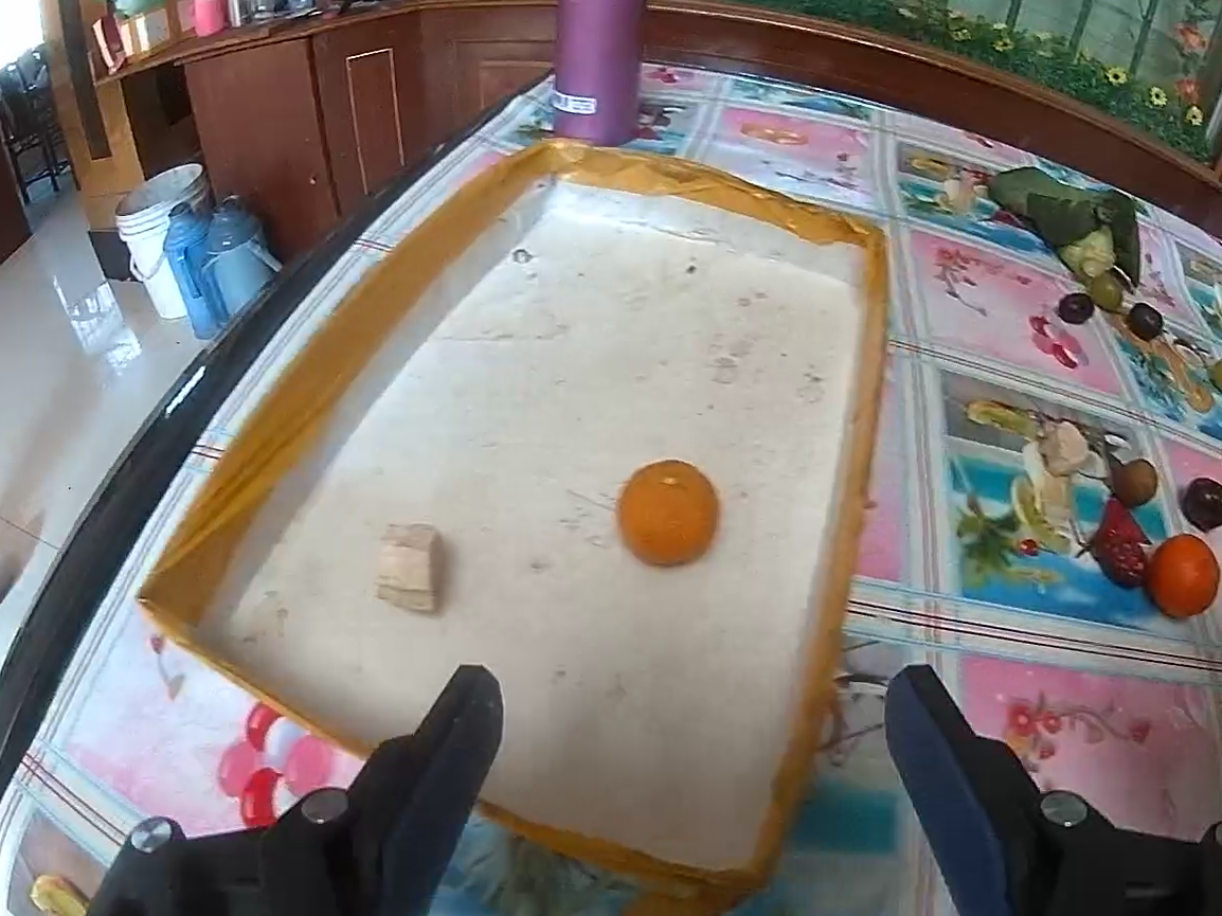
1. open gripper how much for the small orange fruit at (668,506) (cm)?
3.1
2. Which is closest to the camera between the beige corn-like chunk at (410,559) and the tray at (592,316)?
beige corn-like chunk
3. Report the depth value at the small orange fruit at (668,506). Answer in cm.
19.5
